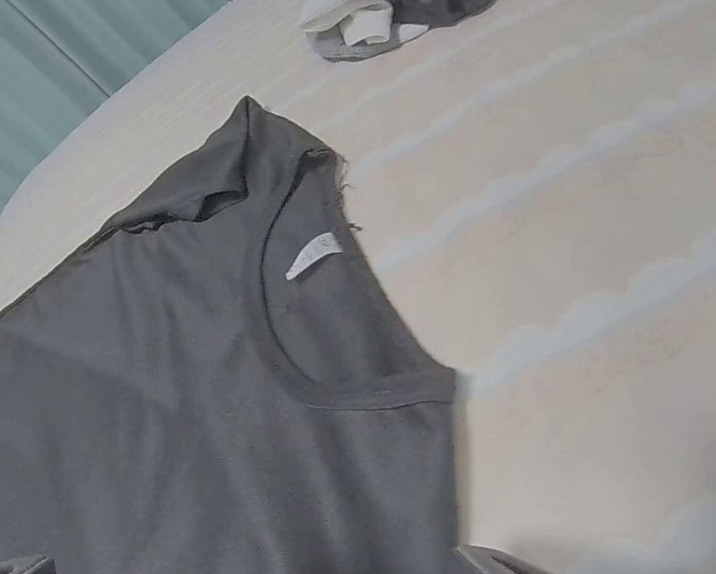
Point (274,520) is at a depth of 146 millimeters.
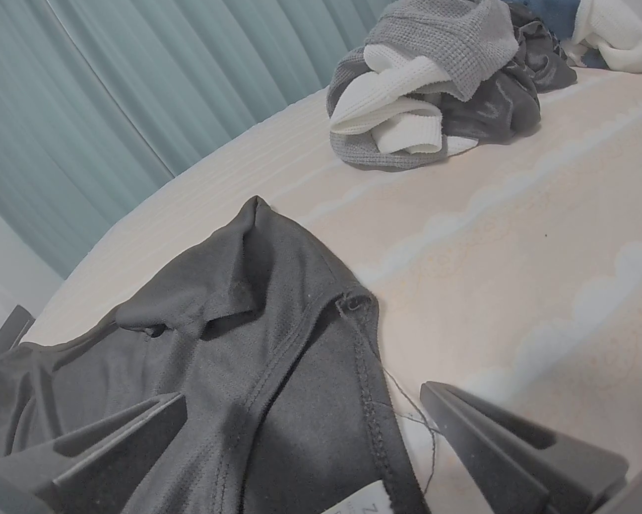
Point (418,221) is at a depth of 139 millimeters.
